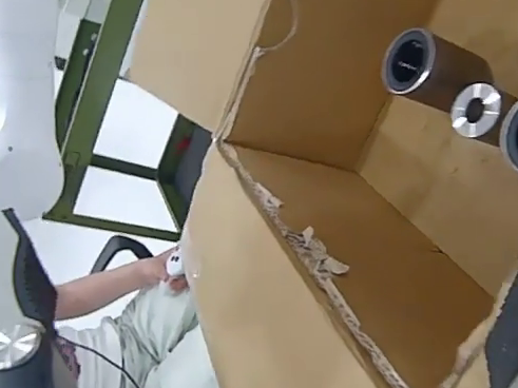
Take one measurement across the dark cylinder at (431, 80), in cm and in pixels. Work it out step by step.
Real span ≈ 4.9 cm
Edge pixels: (421, 102), (450, 42)
Span in the image = √((450 - 421)² + (102 - 42)²) = 67 px
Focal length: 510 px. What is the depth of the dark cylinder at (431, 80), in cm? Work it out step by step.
Depth = focal length · real span / span in the image = 510 · 4.9 / 67 = 37.3 cm
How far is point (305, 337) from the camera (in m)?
0.28
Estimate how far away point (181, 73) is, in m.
0.45
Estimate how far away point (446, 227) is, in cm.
40.7
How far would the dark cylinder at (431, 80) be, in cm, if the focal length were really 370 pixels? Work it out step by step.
Depth = focal length · real span / span in the image = 370 · 4.9 / 67 = 27.1 cm
